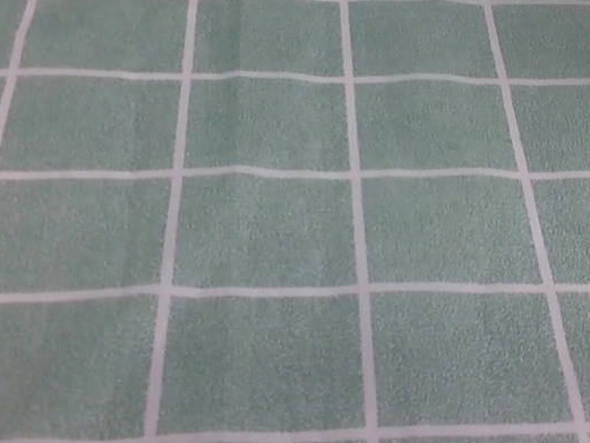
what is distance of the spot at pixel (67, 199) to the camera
27.5cm.
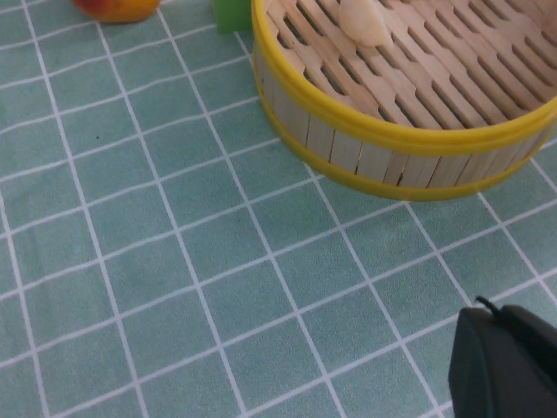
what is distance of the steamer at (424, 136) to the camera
29.0cm.
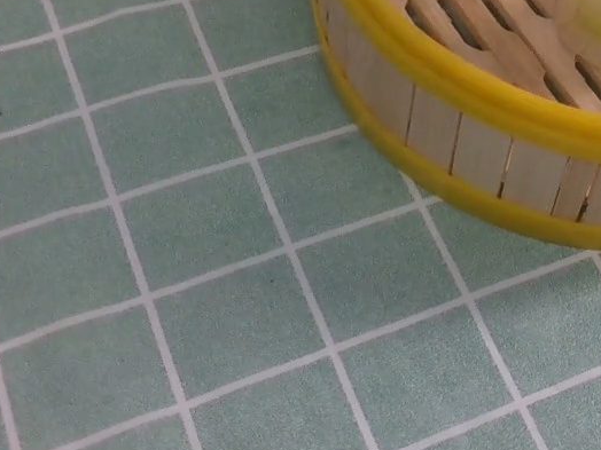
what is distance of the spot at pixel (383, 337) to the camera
33.6cm.
